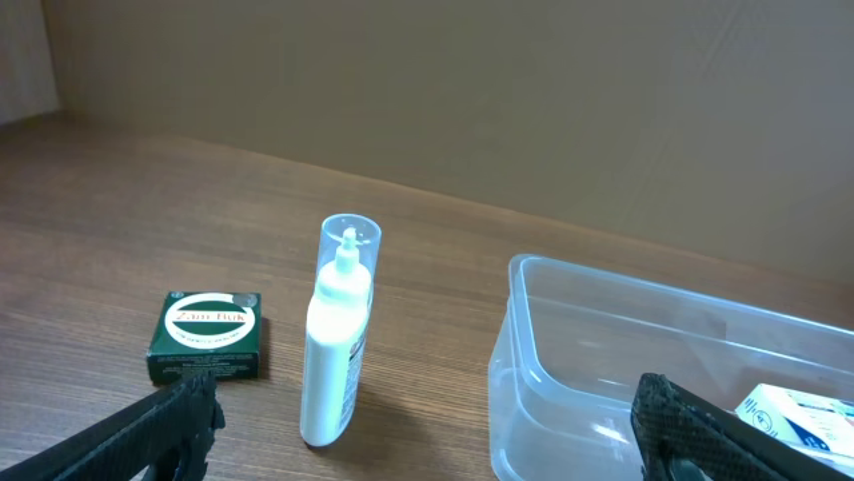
Pushing the dark green box at [206, 340] from its right side in the image, would it travel toward the middle or the edge of the photo?
Answer: The edge.
Would at least one of these be false in the camera view: 'the bottle at [342, 299] is right of the gripper', 'the gripper is left of the bottle at [342, 299]'?
Answer: Yes.
